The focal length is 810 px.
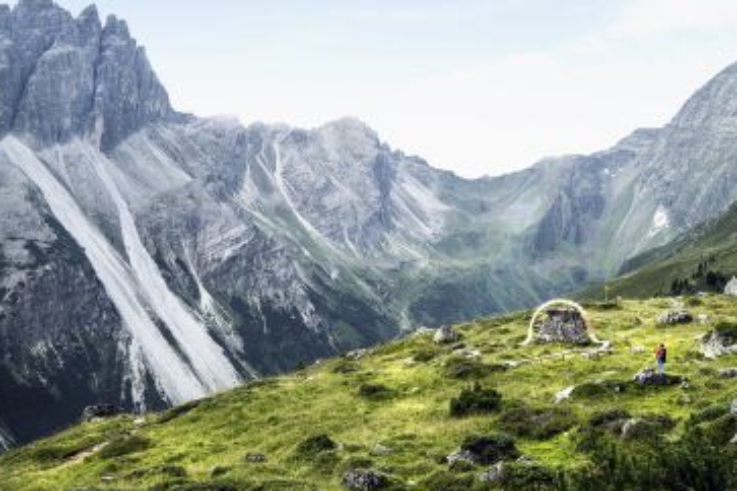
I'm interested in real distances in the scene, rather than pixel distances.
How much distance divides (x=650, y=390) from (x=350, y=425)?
818 inches

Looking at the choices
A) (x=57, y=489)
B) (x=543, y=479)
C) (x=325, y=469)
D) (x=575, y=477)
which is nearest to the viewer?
(x=575, y=477)

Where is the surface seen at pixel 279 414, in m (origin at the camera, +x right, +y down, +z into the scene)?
(-7.26, 13.94, 69.74)

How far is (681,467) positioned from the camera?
22.7 meters

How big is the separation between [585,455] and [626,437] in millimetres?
2103

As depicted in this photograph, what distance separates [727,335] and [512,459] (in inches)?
1155

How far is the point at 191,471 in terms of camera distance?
56.3 m

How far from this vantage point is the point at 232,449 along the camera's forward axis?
201 feet

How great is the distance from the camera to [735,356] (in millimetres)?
57761

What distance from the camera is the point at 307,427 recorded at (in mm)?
61434

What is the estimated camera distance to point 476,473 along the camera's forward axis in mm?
37376

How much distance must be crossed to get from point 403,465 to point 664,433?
1385 centimetres

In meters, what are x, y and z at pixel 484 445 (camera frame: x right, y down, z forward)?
(6.00, 10.20, 42.45)

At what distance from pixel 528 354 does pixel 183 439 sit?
31.1m

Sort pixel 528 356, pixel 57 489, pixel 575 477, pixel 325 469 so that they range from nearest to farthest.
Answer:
pixel 575 477, pixel 325 469, pixel 57 489, pixel 528 356

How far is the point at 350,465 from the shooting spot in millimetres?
46396

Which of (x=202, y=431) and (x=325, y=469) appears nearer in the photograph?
(x=325, y=469)

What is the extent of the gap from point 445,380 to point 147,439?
26127mm

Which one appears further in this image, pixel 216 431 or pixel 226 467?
pixel 216 431

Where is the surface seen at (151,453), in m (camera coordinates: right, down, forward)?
(-16.79, 16.09, 66.66)

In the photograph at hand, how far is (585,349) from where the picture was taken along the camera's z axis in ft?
239

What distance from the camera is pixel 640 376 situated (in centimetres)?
5381

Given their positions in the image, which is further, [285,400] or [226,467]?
[285,400]
